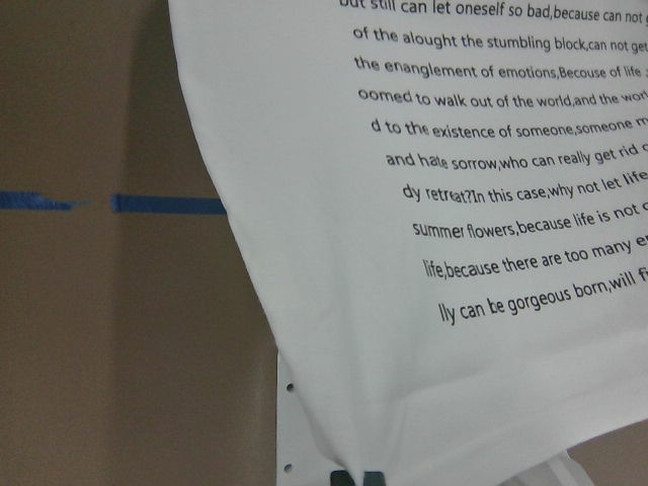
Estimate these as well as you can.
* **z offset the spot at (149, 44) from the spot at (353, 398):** 6 cm
